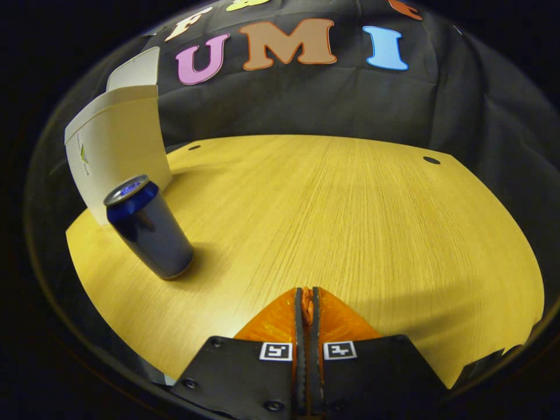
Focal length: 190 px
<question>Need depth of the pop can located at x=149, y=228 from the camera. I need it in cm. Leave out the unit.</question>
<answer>14.6</answer>
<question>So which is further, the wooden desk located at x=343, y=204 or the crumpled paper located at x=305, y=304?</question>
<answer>wooden desk</answer>
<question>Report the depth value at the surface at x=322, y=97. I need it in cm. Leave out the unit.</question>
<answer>59.3</answer>
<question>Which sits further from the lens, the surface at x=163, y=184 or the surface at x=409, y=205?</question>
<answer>surface at x=163, y=184</answer>
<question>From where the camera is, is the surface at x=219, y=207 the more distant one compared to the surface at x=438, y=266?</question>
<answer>yep</answer>
